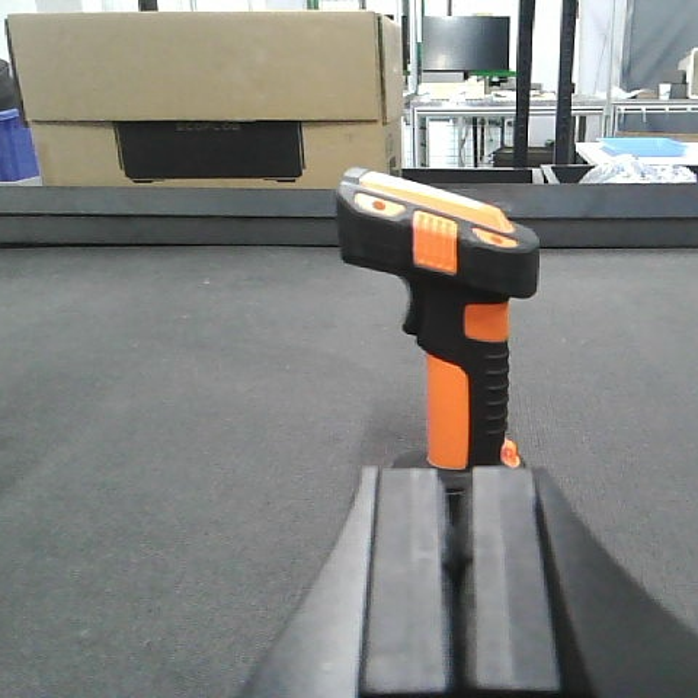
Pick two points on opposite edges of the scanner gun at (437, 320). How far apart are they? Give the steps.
Real size ≈ 14.7 cm
Opposite edges: (437, 188), (437, 466)
Size in pixels = 466 - 188 = 278 px
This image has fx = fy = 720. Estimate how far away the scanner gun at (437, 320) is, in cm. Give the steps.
Depth = focal length * real size / size in pixels = 720 * 14.7 / 278 = 38.1 cm
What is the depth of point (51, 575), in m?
0.352
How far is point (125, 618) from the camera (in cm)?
32.4
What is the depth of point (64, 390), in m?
0.555
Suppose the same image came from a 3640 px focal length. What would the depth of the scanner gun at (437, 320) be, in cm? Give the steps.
Depth = focal length * real size / size in pixels = 3640 * 14.7 / 278 = 192.5 cm
